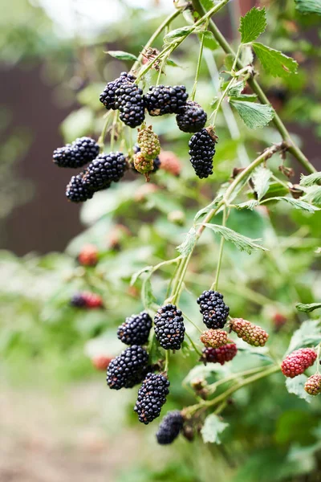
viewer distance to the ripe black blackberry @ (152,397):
384mm
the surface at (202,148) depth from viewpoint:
382mm
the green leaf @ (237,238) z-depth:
383mm
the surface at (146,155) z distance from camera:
384mm
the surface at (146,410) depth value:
383mm
